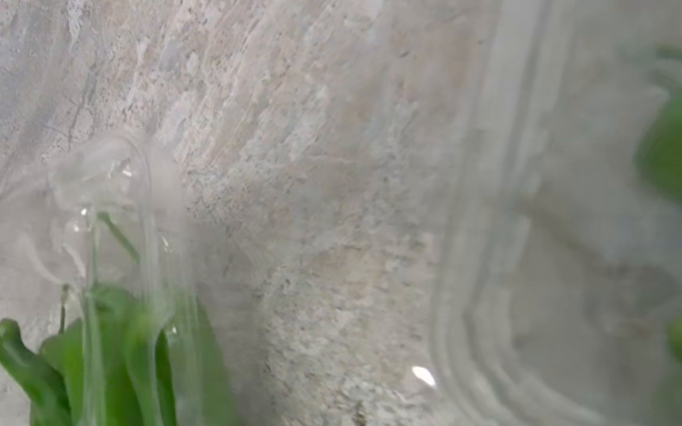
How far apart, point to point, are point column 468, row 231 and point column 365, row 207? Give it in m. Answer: 0.028 metres.
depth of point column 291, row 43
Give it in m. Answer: 0.181 metres.
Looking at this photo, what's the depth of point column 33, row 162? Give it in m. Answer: 0.242 metres.
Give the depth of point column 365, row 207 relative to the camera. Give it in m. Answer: 0.161 metres.
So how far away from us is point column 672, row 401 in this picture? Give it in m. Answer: 0.128 metres.
